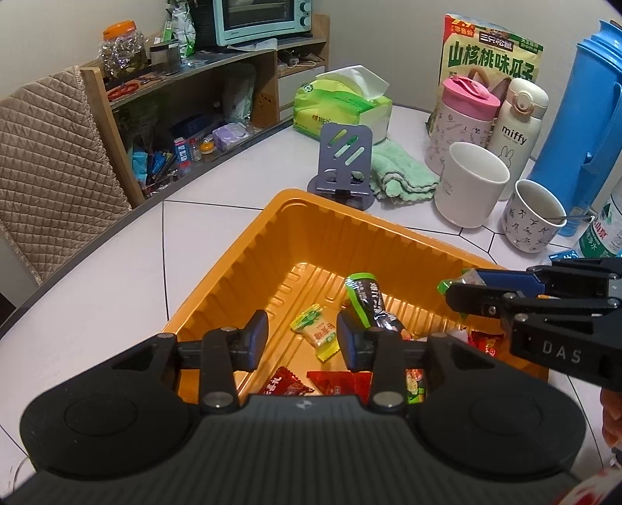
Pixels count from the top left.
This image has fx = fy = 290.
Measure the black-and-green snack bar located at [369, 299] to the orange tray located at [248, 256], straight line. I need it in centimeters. 10.2 cm
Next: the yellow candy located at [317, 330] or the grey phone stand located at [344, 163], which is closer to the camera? the yellow candy
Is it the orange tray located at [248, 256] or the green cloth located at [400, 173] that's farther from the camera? the green cloth
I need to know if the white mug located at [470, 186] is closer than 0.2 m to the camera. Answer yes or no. no
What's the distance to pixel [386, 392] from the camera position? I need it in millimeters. 63 mm
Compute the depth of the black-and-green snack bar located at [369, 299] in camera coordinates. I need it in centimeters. 22.5 cm
